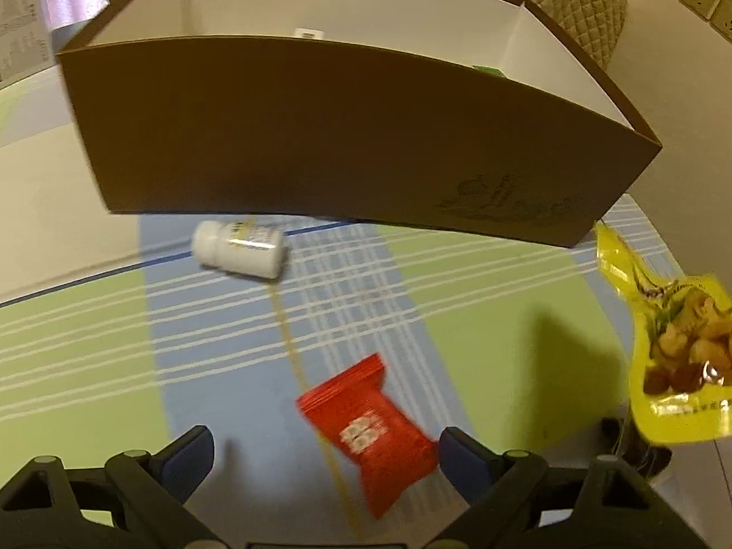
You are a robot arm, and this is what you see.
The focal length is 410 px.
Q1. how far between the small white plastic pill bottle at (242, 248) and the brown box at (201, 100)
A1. About 0.079 metres

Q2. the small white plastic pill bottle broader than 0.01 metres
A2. Yes

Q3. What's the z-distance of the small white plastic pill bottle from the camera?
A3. About 0.208 metres

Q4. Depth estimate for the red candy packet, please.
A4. About 0.186 metres

